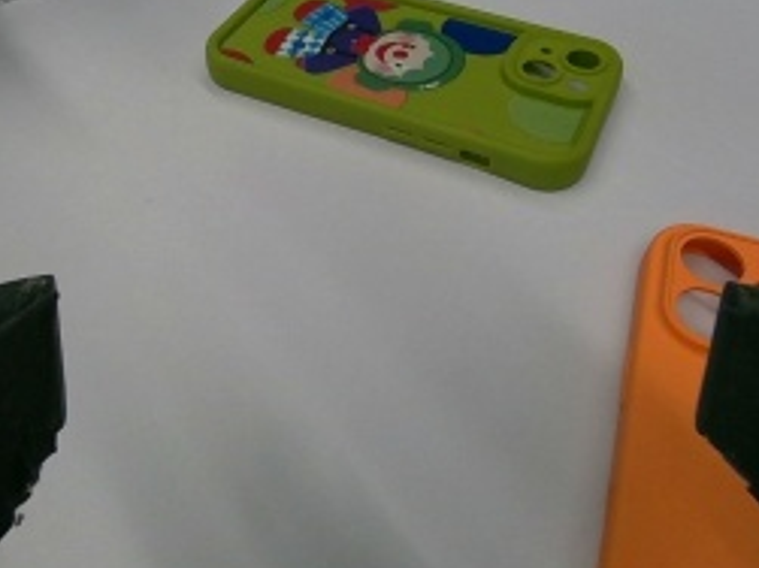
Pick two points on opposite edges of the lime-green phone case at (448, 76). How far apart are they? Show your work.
True span ≈ 15.0 cm
Edges: (242, 9), (602, 126)
Span in the image = sqrt((602 - 242)^2 + (126 - 9)^2) = 379 px
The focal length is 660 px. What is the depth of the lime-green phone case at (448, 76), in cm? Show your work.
Distance = focal length * true span / span in the image = 660 * 15.0 / 379 = 26.1 cm
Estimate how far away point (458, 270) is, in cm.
20.3
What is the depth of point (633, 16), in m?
0.28
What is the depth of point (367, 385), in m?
0.18
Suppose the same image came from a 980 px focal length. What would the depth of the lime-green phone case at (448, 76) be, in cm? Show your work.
Distance = focal length * true span / span in the image = 980 * 15.0 / 379 = 38.8 cm
